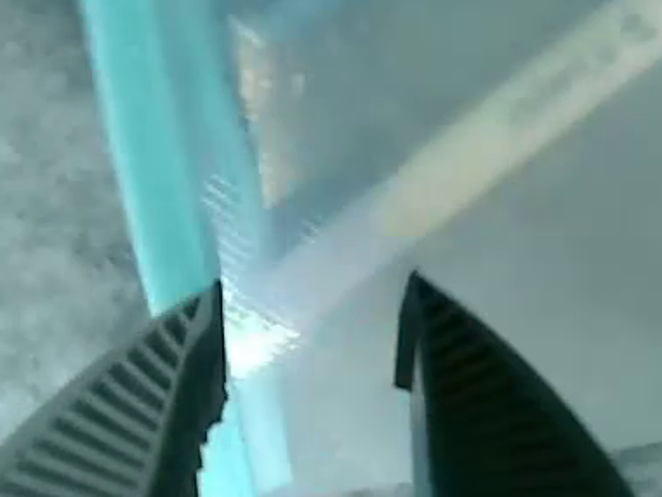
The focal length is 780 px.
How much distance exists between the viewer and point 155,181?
13.0 cm

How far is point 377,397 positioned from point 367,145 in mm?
61

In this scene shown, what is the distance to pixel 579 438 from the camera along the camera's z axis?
96mm

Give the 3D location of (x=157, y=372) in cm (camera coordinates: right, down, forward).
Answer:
(-2.4, 1.7, 10.8)

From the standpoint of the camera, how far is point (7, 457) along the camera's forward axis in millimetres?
92

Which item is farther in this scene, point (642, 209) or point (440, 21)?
point (642, 209)

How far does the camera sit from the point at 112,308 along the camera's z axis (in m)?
0.158

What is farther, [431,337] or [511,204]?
[511,204]

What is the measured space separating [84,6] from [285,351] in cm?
8.3

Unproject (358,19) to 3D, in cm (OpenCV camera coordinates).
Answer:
(0.5, -3.9, 13.2)

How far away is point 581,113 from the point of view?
0.144m

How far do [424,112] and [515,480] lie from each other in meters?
0.072

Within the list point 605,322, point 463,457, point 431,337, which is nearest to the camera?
point 463,457

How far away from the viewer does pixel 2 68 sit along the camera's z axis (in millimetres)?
131

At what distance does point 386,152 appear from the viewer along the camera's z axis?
0.145 meters

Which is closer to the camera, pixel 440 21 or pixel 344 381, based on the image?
pixel 440 21

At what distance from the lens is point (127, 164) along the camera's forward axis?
0.128 m

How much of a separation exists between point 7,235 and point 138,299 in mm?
28

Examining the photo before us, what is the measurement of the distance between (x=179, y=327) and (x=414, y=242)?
0.181ft

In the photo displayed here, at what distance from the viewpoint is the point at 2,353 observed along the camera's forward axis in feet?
0.527

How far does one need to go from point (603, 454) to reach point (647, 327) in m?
0.087

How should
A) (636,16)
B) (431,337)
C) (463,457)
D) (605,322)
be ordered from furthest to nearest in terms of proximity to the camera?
(605,322) → (636,16) → (431,337) → (463,457)

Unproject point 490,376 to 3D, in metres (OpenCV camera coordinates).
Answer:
(0.021, 0.017, 0.107)
